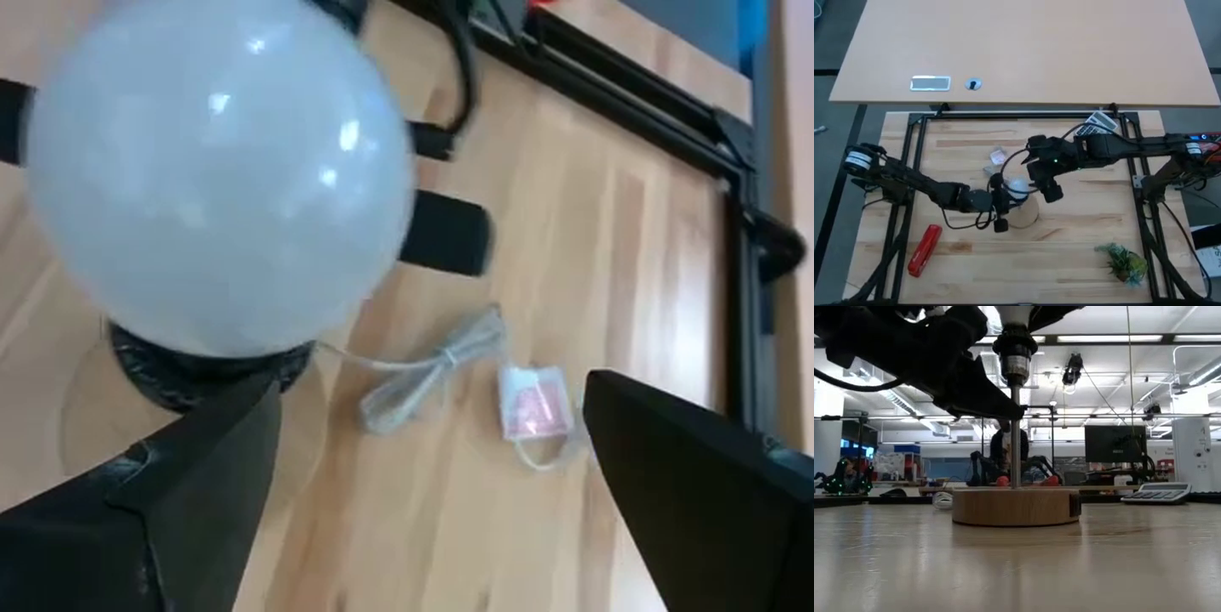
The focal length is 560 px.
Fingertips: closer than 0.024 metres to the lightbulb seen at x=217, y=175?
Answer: No.
